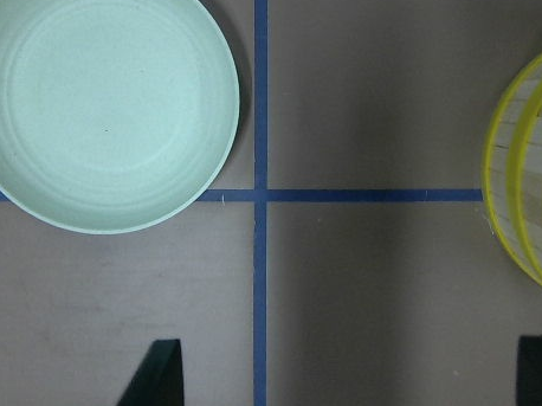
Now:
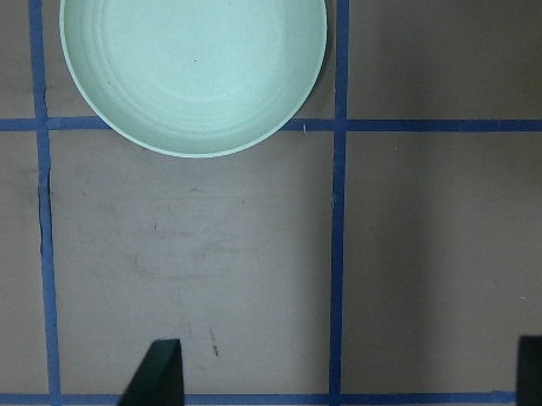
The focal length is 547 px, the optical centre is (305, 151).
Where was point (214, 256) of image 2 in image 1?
[130, 332]
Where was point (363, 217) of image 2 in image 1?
[286, 290]
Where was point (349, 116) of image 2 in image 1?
[270, 186]
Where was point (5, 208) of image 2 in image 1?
out of view
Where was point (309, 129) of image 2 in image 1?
[227, 200]
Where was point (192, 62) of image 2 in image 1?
[103, 131]
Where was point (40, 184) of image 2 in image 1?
out of view
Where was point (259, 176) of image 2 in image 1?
[176, 249]
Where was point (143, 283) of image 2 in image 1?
[56, 360]
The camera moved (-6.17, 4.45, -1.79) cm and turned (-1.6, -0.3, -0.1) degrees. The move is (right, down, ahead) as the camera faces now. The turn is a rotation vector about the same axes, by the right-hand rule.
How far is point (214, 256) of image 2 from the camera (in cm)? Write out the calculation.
Match in image 1: (130, 332)
Lens distortion: small
Without the rotation = (130, 332) rotated by (1.6, 0.3, 0.1) degrees = (134, 315)
Shift in x = 134 - 214 = -80 px
Pixels from centre = 134 - 305 = -171 px
Depth = (focal length * move right - pixels from centre * move ahead) / shift = (547 * (-6.17) - (-171) * (-1.79)) / (-80) = (-3374.99 - 306.09) / (-80) = -3681.08 / (-80) = 46.0 cm
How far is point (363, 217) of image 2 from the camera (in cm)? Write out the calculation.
Match in image 1: (286, 290)
Lens distortion: small
Without the rotation = (286, 290) rotated by (1.6, 0.3, 0.1) degrees = (289, 274)
Shift in x = 289 - 363 = -74 px
Pixels from centre = 289 - 305 = -16 px
Depth = (focal length * move right - pixels from centre * move ahead) / shift = (547 * (-6.17) - (-16) * (-1.79)) / (-74) = (-3374.99 - 28.64) / (-74) = -3403.63 / (-74) = 46.0 cm
